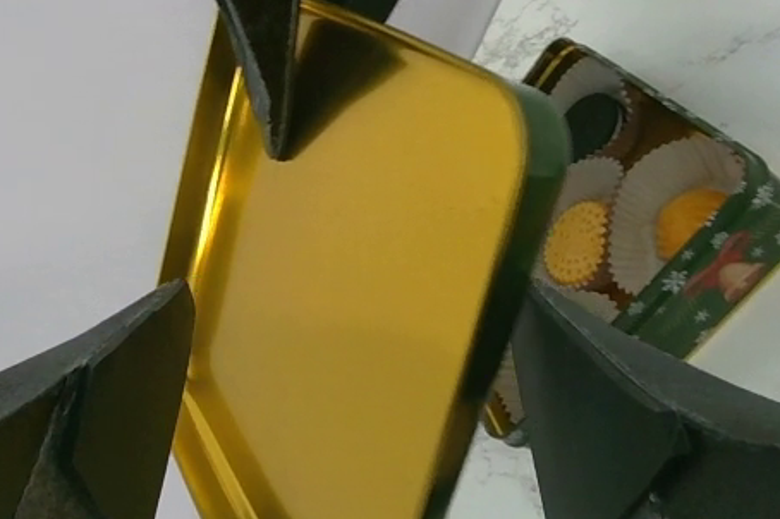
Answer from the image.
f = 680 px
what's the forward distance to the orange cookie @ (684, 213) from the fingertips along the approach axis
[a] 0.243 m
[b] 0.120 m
b
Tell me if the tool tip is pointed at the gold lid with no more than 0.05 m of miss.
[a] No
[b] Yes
b
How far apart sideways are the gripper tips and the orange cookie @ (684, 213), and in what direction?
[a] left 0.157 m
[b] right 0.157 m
b
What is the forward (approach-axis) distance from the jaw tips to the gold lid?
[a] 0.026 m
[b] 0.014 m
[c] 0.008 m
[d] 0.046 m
a
